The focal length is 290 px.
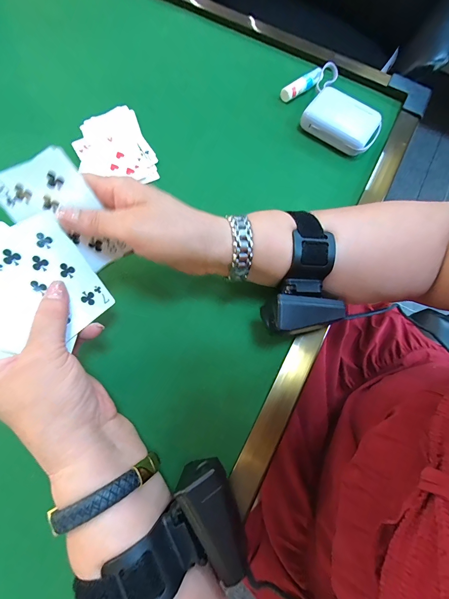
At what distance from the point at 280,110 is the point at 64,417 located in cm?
41.6

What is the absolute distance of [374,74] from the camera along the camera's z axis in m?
0.405

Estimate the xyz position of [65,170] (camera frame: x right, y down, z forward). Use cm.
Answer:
(-11.4, -9.2, 20.7)

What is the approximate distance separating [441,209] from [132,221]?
25.9 centimetres

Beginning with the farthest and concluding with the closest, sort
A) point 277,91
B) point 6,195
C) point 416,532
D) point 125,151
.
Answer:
point 277,91 > point 125,151 > point 6,195 > point 416,532

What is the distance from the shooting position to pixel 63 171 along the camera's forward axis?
8.17 inches

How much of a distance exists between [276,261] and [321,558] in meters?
0.344

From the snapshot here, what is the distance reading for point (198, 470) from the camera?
0.200 meters

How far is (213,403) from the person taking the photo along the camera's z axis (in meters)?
0.264

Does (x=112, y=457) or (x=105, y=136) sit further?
(x=105, y=136)

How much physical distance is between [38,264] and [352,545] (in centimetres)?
35.2

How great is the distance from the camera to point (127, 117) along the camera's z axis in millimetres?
356

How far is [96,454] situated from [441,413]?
24.8cm

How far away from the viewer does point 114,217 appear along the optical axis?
0.674 feet

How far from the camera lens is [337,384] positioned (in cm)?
42.2

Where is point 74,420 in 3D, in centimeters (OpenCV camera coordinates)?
(-9.4, 7.6, 18.2)

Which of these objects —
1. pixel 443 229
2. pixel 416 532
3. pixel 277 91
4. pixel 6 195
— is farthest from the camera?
pixel 277 91

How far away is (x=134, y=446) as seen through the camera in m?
0.213

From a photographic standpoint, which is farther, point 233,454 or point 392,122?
point 392,122

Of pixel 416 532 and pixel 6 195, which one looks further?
pixel 6 195

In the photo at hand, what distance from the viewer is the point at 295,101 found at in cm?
38.0

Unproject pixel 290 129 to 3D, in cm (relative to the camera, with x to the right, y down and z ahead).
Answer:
(8.5, -22.1, 37.9)

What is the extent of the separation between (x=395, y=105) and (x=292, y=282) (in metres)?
0.343
